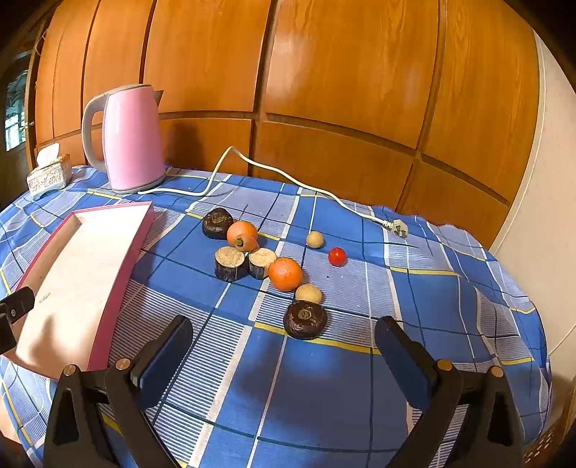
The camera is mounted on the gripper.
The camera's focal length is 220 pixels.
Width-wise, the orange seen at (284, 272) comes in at 0.036 metres.
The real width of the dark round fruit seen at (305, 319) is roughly 0.040 metres.
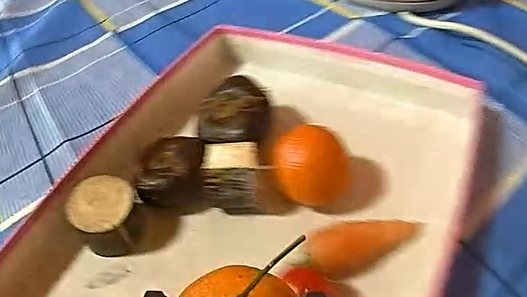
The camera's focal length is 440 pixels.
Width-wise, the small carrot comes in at 0.020 metres.
